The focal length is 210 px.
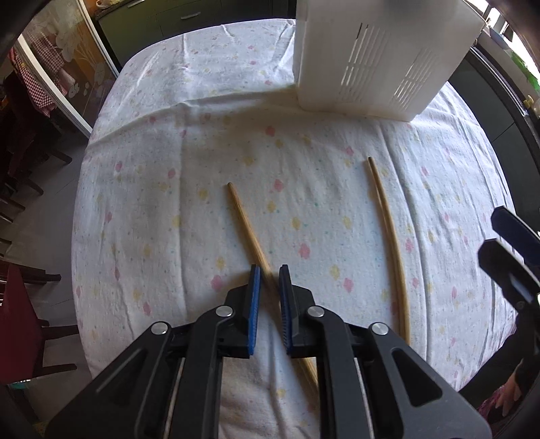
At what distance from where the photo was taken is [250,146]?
6.09 inches

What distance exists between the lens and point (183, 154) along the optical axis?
15.3cm

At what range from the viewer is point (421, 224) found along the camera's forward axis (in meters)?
0.138

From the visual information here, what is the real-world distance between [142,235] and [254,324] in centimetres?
11.0

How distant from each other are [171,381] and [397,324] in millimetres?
148

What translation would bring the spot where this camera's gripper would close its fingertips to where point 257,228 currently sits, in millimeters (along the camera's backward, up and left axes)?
(-7, 30, 7)

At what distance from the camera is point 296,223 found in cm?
13.9

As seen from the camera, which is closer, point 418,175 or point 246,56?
point 418,175

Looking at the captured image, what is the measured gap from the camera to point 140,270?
128 mm

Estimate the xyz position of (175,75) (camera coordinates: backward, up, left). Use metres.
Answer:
(-0.186, 0.176, 0.112)

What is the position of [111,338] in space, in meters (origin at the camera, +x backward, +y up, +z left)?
(-0.111, -0.095, 0.126)

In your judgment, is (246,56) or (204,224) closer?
(204,224)

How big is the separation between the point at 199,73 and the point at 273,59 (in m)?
0.088

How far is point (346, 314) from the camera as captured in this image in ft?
0.401

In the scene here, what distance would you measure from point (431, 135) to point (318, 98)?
0.141 meters

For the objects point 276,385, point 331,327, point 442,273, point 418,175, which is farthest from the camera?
point 418,175

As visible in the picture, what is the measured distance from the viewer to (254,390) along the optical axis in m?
0.107

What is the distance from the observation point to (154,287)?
0.412 feet

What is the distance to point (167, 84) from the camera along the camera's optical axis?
181mm

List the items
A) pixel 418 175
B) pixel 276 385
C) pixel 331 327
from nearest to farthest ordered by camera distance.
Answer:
pixel 331 327 < pixel 276 385 < pixel 418 175

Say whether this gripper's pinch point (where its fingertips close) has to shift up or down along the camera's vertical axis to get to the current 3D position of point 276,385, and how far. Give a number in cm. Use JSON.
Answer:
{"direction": "down", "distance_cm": 7.6}

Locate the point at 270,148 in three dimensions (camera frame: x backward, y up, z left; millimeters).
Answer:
(-154, 56, -2)

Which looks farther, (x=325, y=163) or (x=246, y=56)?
(x=246, y=56)

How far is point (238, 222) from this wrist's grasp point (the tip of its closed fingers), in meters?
0.040

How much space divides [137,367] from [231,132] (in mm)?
167

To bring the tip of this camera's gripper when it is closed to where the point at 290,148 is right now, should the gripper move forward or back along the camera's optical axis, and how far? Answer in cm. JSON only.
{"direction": "forward", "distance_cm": 2.4}

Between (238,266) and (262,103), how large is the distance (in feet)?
0.464
